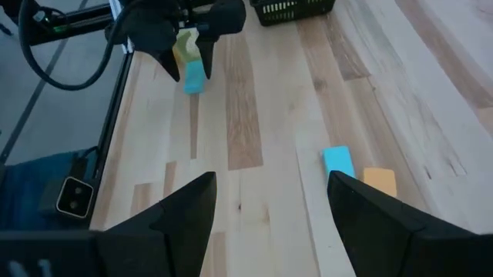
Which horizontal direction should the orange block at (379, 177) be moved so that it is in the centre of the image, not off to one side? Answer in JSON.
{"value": "left"}
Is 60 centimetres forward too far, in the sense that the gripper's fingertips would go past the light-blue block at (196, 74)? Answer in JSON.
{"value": true}
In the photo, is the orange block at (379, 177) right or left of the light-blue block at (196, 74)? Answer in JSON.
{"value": "right"}
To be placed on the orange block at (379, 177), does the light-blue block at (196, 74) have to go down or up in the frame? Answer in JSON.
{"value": "down"}
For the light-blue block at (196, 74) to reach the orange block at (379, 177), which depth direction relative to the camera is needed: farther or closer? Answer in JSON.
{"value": "closer"}
